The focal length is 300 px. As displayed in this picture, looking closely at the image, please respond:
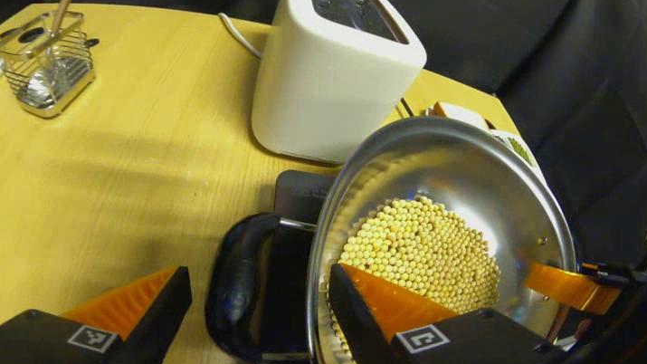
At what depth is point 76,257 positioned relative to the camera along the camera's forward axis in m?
0.17

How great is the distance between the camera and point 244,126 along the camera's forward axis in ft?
1.02

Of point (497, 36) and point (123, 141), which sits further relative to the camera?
point (497, 36)

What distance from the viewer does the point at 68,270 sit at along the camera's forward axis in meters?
0.16

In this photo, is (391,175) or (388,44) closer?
(388,44)

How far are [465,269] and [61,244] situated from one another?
354 mm

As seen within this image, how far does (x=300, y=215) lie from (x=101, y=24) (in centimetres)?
48.6

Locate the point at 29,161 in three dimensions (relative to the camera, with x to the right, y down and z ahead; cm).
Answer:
(-28.9, -0.9, 17.7)

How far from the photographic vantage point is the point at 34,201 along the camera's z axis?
0.17m

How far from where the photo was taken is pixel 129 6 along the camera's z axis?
0.36 meters

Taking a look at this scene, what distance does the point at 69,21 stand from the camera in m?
0.18

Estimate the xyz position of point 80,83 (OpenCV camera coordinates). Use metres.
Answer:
(-0.284, -0.124, 0.233)

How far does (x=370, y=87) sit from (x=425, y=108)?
25.7 centimetres

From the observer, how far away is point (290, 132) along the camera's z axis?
0.26 m

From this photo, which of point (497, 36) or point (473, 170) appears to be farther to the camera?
point (497, 36)

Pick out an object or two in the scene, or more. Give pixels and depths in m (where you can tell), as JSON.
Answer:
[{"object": "wire basket", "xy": [48, 64]}, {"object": "steel pot", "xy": [451, 171], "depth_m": 0.256}, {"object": "black induction cooktop", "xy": [299, 193], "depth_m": 0.221}, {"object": "white toaster", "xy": [333, 71], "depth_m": 0.196}]

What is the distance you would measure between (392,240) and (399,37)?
188mm

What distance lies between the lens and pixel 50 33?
174 mm
